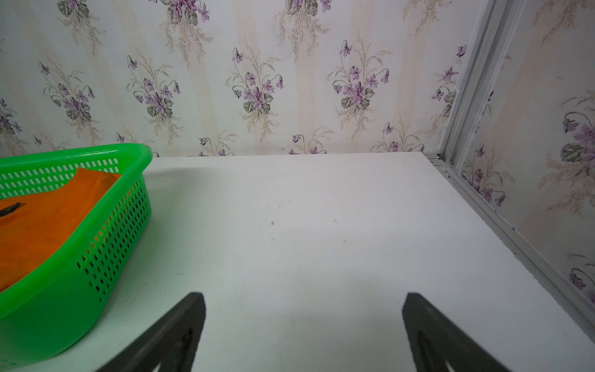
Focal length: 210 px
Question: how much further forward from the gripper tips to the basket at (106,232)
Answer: Approximately 10.6 cm.

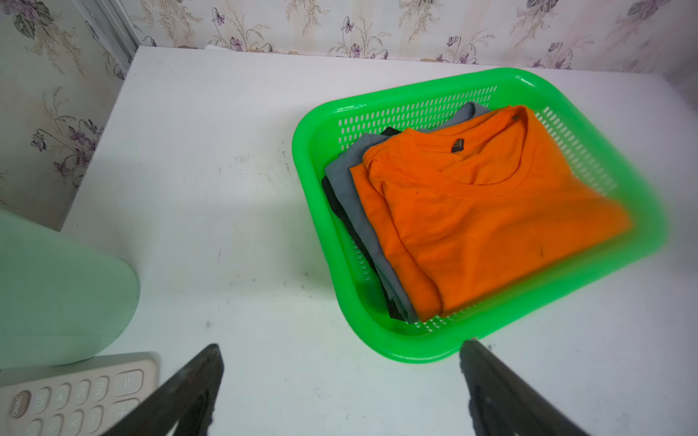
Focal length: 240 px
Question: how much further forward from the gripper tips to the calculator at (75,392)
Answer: Approximately 6.7 cm.

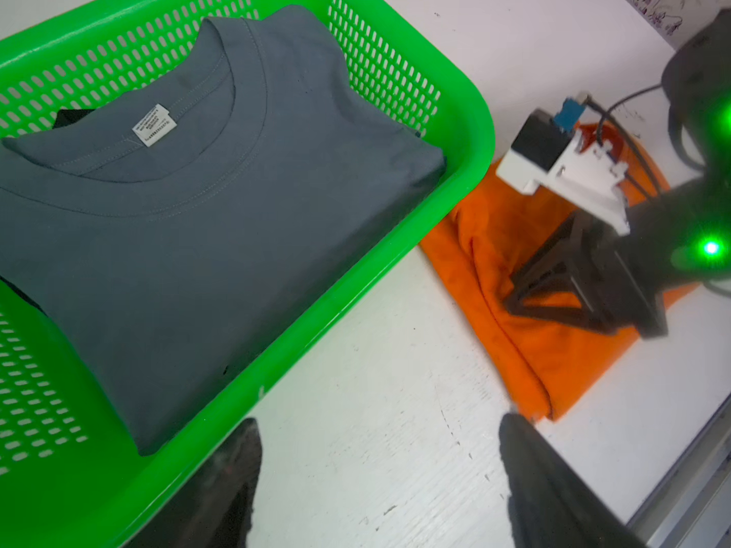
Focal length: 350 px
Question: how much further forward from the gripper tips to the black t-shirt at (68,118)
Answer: Approximately 19.4 cm.

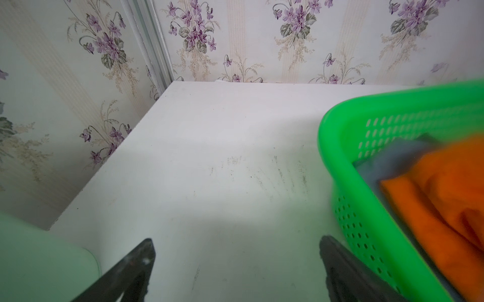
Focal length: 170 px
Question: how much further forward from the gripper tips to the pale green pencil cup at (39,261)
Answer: Approximately 1.1 cm.

